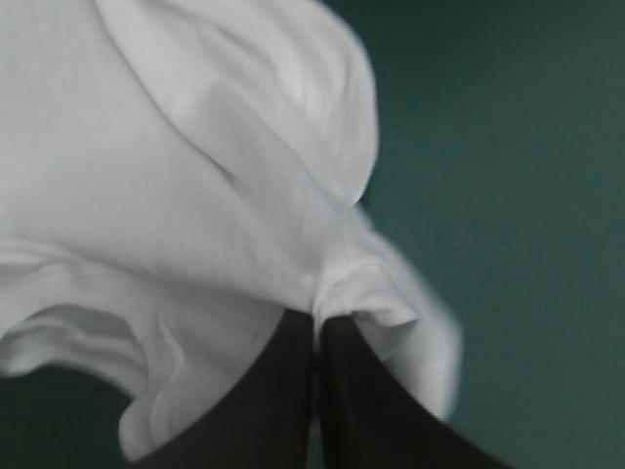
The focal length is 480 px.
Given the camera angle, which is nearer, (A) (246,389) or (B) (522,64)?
(A) (246,389)

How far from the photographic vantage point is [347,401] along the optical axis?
0.077m

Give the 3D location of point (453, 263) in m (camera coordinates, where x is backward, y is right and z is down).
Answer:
(-0.297, 0.087, 0.032)

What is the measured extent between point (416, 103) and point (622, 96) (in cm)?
13.1

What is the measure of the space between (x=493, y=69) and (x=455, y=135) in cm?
5.3

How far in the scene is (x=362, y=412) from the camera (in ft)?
0.241

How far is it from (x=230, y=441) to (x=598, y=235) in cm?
29.7

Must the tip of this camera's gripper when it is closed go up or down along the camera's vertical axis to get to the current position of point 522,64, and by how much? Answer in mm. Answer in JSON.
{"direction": "up", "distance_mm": 131}

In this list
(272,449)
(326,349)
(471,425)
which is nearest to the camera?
(272,449)

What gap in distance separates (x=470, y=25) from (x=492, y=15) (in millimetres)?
17

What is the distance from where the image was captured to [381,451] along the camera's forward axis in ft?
0.204

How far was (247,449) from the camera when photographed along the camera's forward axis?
0.062 metres

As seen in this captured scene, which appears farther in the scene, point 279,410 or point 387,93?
point 387,93

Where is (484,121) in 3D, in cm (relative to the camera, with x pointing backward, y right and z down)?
(-32.0, 11.5, -6.0)

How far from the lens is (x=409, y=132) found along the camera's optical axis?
32.4 centimetres

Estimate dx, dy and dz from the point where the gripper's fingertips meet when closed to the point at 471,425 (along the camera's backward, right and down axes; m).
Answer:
(-0.154, 0.089, 0.089)

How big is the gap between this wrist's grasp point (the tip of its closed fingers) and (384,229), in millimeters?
187

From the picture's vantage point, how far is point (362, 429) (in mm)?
68

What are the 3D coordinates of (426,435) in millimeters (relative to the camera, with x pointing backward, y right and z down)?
(-67, 16, 31)

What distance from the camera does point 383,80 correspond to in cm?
33.3

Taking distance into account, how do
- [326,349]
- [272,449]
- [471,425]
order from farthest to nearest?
[471,425] → [326,349] → [272,449]

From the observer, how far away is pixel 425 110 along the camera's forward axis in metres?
0.327

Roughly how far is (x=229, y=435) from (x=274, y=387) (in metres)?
0.016

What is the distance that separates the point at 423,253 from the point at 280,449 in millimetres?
248

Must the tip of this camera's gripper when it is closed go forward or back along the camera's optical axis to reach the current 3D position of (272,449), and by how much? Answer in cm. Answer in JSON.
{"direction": "back", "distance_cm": 6.0}

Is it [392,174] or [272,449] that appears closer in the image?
[272,449]

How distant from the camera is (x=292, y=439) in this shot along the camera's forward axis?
67mm
